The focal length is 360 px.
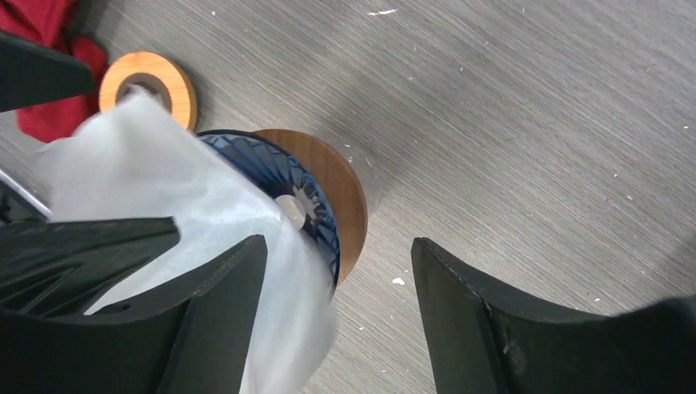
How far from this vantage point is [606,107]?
28.1 centimetres

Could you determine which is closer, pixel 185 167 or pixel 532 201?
pixel 185 167

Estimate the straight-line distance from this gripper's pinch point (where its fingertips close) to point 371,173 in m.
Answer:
0.19

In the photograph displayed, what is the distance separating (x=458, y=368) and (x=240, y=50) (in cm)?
33.0

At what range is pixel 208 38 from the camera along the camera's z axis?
0.34 meters

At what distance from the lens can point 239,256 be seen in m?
0.12

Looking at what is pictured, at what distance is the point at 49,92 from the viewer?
0.477 ft

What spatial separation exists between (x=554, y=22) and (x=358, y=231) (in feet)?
0.80

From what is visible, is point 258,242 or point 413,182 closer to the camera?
point 258,242

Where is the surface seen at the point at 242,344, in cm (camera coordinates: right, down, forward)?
(-3.3, 4.7, 11.6)

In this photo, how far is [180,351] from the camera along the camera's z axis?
7.3 cm

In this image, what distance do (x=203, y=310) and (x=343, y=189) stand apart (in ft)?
0.37

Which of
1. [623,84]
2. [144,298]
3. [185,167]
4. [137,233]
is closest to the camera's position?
[144,298]

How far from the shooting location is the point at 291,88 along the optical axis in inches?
12.97

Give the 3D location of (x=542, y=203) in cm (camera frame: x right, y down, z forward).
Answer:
(17.1, 0.2, 30.2)

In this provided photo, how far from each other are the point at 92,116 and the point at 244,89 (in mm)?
161

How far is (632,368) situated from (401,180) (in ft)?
0.94

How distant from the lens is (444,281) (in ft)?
0.34

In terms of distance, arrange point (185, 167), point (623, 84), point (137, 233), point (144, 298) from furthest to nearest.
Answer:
1. point (623, 84)
2. point (185, 167)
3. point (137, 233)
4. point (144, 298)

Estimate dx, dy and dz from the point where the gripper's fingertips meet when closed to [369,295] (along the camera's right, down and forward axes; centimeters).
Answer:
(2.8, 7.4, 19.8)

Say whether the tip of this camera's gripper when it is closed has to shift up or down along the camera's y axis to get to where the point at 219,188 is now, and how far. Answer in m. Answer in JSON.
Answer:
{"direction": "up", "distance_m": 0.023}

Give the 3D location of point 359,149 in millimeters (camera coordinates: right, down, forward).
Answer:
(15, -47, 326)

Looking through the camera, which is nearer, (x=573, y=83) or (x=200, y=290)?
(x=200, y=290)

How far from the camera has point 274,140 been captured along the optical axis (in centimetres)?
19.0

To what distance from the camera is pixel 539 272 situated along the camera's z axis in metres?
0.31

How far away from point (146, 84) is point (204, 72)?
2.22 inches

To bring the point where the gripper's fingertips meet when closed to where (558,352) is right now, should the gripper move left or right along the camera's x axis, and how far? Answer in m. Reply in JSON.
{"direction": "right", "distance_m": 0.034}
